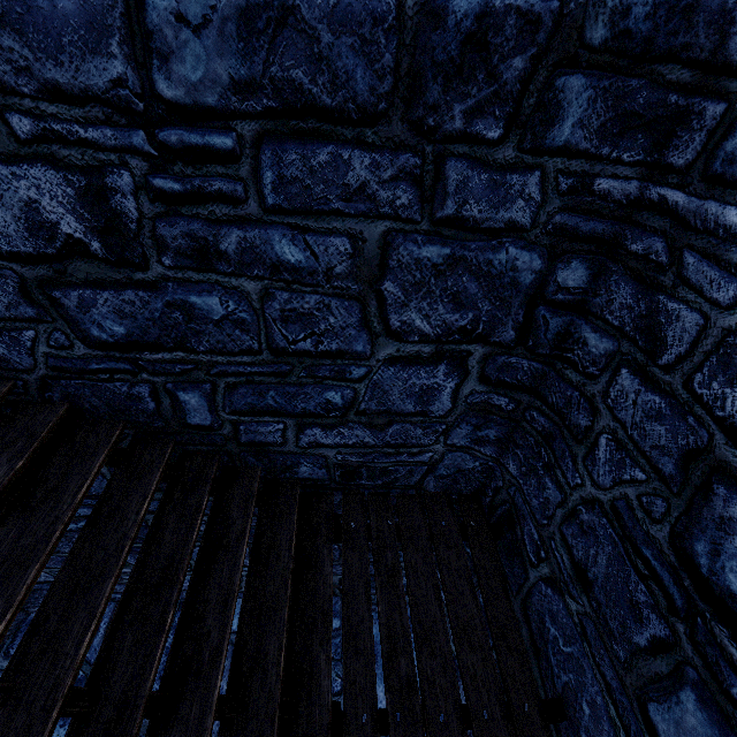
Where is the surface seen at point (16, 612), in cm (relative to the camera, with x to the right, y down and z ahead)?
(-184, 127, 192)

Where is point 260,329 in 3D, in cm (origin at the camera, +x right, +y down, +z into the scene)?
(-76, -27, 261)

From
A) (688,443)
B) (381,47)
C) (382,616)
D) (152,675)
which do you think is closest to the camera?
(381,47)

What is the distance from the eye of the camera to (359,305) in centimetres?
253

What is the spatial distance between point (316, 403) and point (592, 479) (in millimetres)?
2098

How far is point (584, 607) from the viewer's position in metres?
2.51

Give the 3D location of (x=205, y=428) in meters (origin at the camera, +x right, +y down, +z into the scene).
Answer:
(-1.43, 0.53, 3.22)

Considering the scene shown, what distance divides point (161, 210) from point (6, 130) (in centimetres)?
71

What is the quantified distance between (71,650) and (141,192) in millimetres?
2476

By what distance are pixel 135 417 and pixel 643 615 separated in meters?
3.76

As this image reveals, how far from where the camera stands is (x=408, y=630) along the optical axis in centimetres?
288

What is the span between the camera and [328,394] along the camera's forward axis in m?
3.05

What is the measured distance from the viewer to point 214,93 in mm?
1748

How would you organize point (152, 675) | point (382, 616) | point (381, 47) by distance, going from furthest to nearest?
1. point (382, 616)
2. point (152, 675)
3. point (381, 47)

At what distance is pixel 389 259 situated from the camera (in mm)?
2330

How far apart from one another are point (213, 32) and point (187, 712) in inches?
137

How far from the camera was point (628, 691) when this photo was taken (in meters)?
2.13

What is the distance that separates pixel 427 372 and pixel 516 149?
1590mm

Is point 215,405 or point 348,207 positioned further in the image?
point 215,405

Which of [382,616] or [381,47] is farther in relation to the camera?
[382,616]

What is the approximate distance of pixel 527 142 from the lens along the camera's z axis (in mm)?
1957

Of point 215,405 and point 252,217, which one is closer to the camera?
point 252,217

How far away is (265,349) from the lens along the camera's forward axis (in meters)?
2.72
